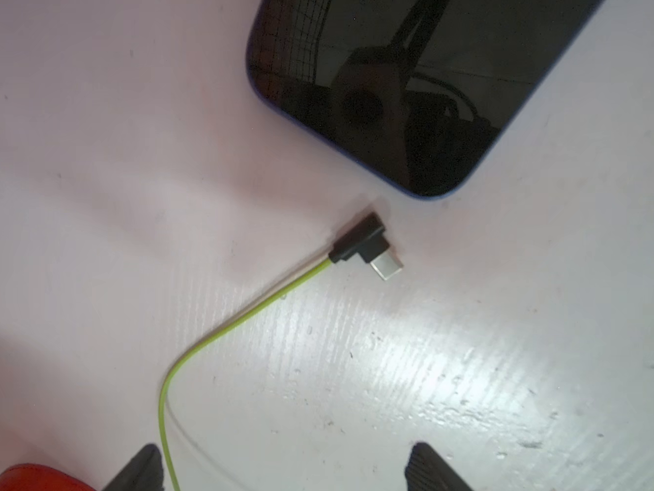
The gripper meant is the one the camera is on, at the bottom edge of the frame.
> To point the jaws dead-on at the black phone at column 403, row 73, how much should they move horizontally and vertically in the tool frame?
Shift 3.1cm to the right and 9.4cm up.
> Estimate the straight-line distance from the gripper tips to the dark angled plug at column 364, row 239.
Approximately 6.9cm.
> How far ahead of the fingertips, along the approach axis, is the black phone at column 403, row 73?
Estimated 3.5cm.
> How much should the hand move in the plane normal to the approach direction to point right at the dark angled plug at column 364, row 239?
It's 2.7cm to the right and 5.0cm up.
